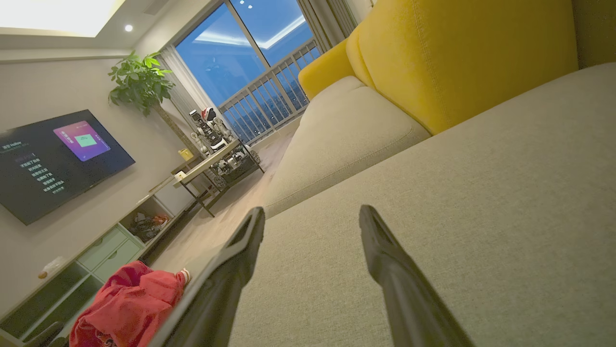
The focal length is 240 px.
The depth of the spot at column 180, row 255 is 1847 millimeters.
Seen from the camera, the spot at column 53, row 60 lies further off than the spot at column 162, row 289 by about 1789 millimeters.
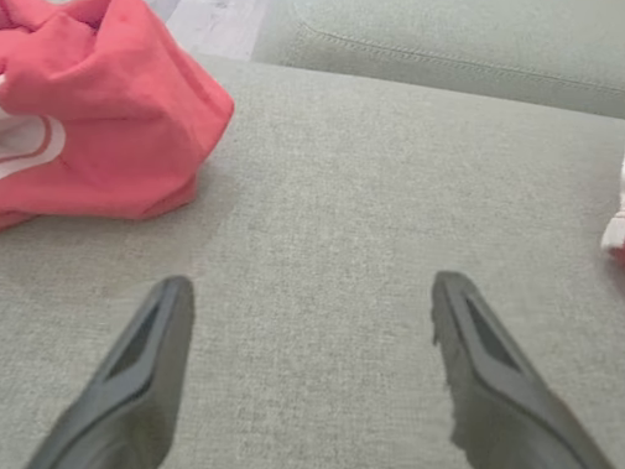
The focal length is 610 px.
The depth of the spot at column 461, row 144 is 370 millimeters.
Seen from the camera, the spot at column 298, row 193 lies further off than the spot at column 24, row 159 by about 51 millimeters.
